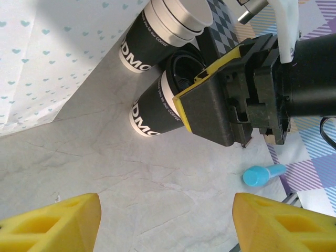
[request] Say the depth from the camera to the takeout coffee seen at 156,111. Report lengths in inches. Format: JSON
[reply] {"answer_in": 10.4}
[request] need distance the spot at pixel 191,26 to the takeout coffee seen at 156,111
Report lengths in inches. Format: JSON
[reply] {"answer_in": 4.8}
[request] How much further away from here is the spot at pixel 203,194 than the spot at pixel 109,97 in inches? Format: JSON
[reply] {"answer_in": 2.3}
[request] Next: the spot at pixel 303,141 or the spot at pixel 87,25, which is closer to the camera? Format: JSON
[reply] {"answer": "spot at pixel 87,25"}
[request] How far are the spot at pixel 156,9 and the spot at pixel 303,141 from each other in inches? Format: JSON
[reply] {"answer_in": 23.6}
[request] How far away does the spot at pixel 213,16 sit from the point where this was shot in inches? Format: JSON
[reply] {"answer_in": 23.6}
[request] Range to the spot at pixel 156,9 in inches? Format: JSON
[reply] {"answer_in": 10.4}
